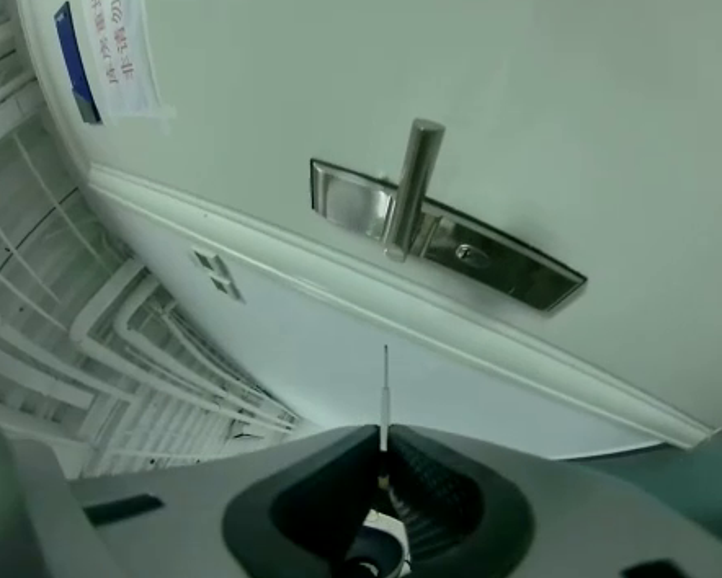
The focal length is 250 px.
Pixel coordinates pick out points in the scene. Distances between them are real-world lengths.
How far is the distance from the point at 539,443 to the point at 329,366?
822 millimetres

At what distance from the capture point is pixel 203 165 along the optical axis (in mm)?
338

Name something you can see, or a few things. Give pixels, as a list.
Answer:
- key [386, 387]

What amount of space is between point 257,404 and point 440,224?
11.215 feet

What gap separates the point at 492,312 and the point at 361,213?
0.724 feet

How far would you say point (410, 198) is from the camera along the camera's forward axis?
0.177 meters

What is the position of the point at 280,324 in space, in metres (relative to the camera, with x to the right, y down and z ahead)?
(-0.248, 0.105, 0.737)

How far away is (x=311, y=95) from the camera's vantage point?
206 millimetres

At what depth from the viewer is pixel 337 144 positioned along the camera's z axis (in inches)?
9.34

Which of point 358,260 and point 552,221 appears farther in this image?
point 358,260

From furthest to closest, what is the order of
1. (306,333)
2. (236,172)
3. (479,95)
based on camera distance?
(306,333) → (236,172) → (479,95)

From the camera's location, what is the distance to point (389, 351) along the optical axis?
0.551m

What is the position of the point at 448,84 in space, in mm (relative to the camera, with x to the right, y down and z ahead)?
(64, -161, 156)

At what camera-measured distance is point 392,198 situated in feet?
0.808

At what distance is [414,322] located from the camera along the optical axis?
1.269ft

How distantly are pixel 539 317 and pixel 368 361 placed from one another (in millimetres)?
466

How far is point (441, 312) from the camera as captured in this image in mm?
355

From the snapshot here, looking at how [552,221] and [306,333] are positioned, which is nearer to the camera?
[552,221]
